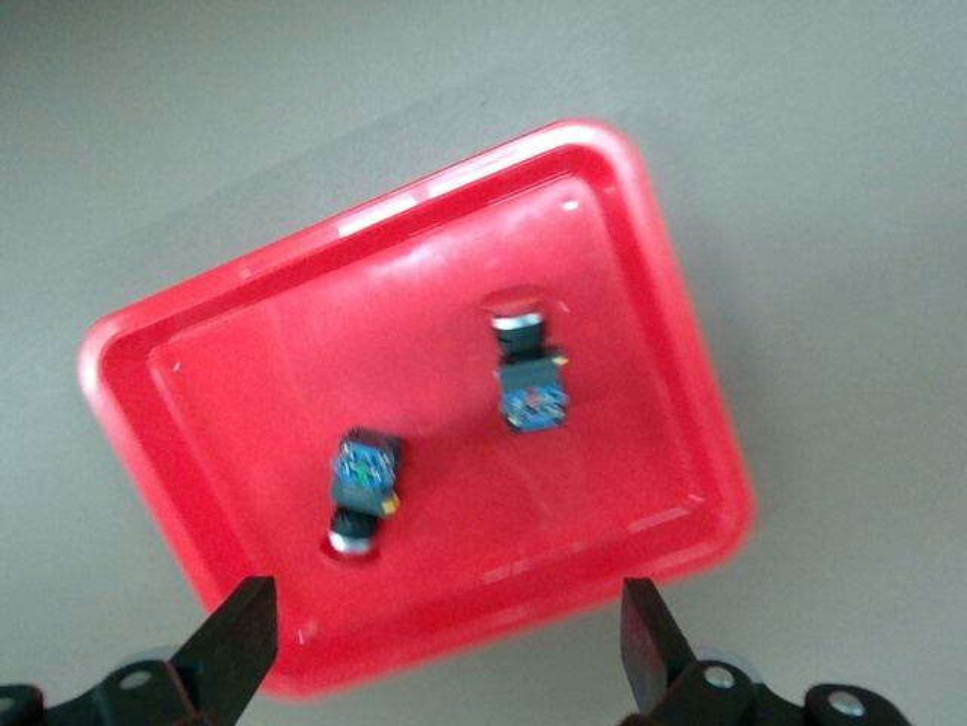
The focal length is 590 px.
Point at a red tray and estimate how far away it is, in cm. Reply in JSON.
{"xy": [227, 384], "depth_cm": 35.7}
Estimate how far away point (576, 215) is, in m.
0.330
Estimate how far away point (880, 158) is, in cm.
32.0
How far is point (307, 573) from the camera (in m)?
0.382
